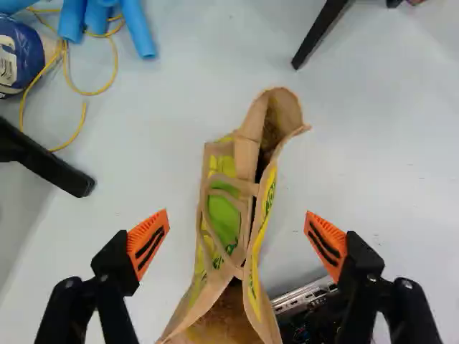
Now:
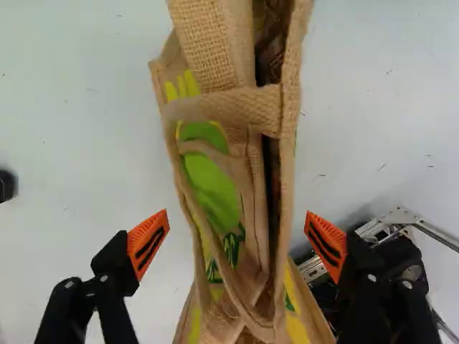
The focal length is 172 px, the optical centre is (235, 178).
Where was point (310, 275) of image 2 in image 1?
[276, 310]
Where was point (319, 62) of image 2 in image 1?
[299, 162]
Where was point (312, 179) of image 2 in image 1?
[288, 233]
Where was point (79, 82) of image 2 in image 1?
[163, 143]
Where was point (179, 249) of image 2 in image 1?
[181, 266]
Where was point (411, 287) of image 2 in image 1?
on the gripper
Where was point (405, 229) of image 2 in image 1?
hidden
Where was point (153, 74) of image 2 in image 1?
[205, 149]
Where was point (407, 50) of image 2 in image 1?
[354, 165]
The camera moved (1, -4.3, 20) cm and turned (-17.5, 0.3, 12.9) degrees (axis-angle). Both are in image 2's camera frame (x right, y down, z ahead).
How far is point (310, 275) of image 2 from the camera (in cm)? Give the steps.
Same point in image 1: (276, 310)
Lens distortion: small
Without the rotation = (276, 310) rotated by (17.5, -0.3, -12.9) degrees = (288, 231)
Shift in y = 231 - 275 = -44 px
Pixels from centre = 231 - 178 = 53 px
Depth = (focal length × move down - pixels from centre × move ahead) / shift = (172 × (-4.3) - 53 × 20) / (-44) = (-739.6 - 1060) / (-44) = -1799.6 / (-44) = 40.9 cm
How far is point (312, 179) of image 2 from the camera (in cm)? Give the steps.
Same point in image 1: (288, 233)
Lens distortion: small
Without the rotation = (288, 233) rotated by (17.5, -0.3, -12.9) degrees = (290, 167)
Shift in x = 290 - 312 = -22 px
Pixels from centre = 290 - 235 = 55 px
Depth = (focal length × move right - pixels from centre × move ahead) / shift = (172 × 1 - 55 × 20) / (-22) = (172 - 1100) / (-22) = -928 / (-22) = 42.2 cm
